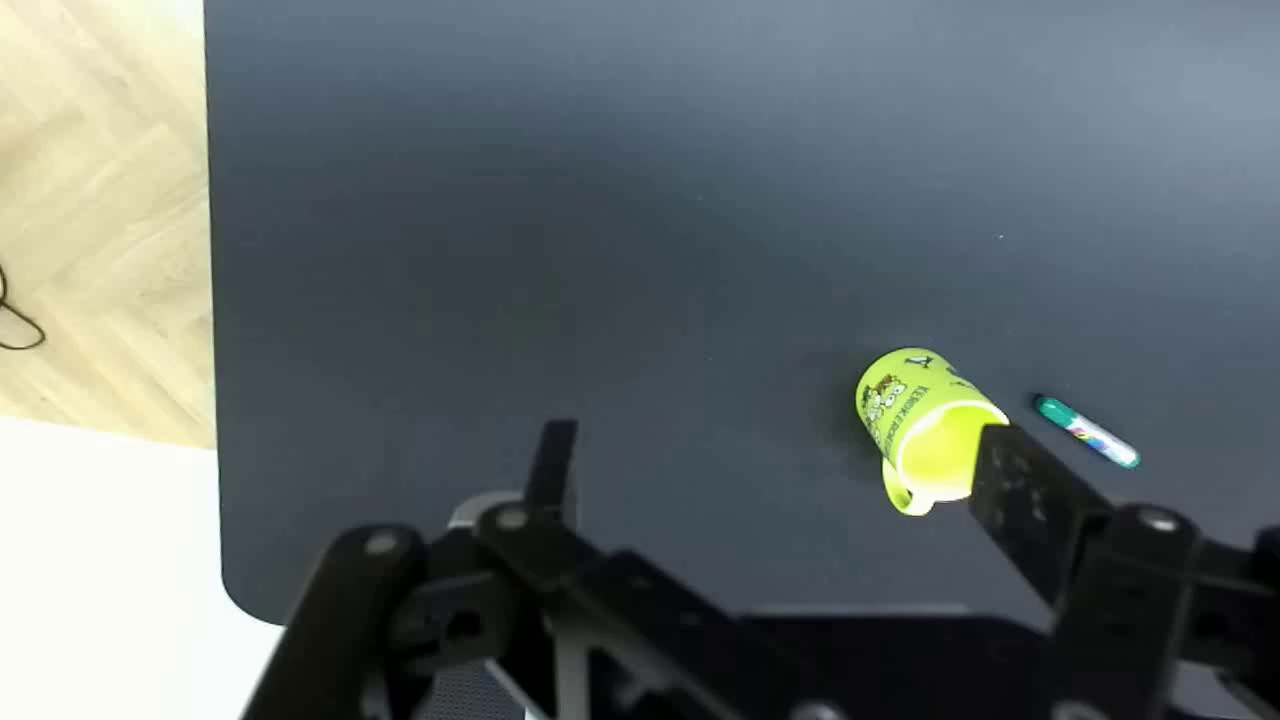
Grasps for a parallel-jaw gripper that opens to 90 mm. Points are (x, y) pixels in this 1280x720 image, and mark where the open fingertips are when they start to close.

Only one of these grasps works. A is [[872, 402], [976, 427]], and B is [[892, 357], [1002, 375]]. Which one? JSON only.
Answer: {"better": "A", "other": "slips"}

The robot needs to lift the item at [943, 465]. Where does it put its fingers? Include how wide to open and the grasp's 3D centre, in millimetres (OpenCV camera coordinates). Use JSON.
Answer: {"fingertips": [[873, 449], [965, 420]], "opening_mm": 72, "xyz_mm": [211, 55, 560]}

